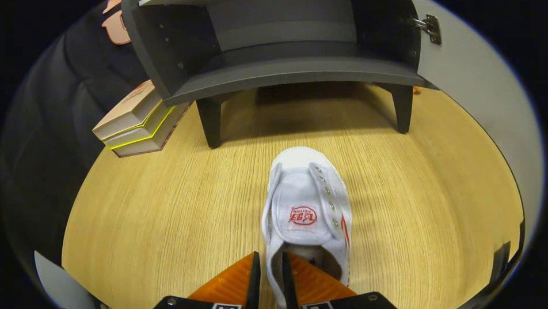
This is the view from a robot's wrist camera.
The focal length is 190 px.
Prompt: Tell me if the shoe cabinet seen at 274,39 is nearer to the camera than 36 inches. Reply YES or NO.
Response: YES

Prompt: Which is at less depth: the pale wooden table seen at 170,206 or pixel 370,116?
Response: the pale wooden table seen at 170,206

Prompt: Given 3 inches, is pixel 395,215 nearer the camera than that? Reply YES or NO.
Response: NO

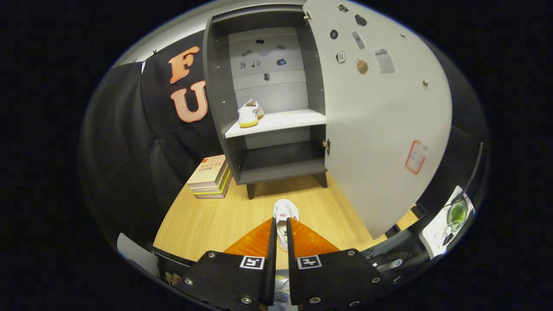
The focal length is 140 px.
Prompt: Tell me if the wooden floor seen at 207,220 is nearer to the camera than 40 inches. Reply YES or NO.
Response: YES

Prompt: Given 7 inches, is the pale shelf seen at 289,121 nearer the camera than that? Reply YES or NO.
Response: NO

